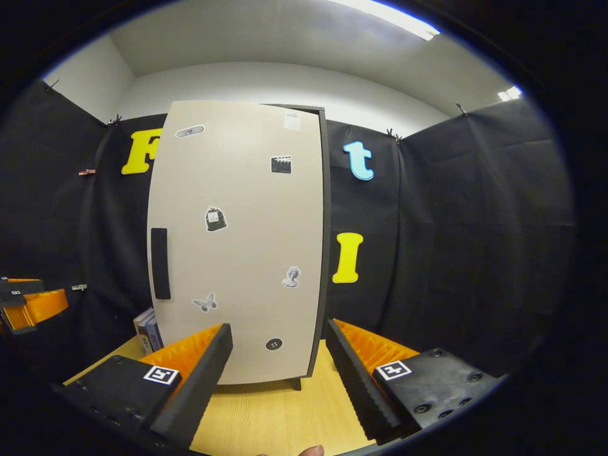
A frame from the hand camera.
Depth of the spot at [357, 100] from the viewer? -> Its depth is about 110.2 cm.
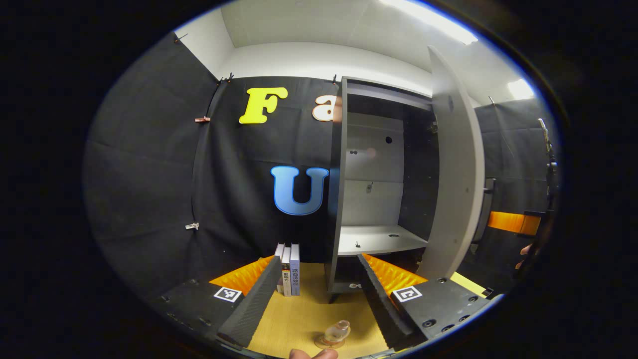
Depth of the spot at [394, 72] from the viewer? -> Its depth is about 93.4 cm.
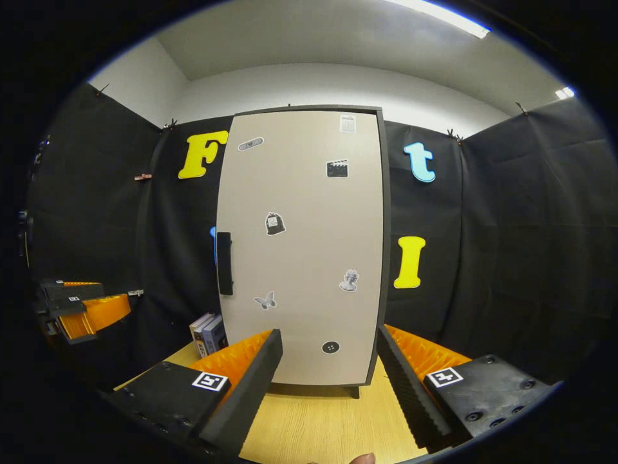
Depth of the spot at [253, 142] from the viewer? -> Its depth is about 42.5 cm.
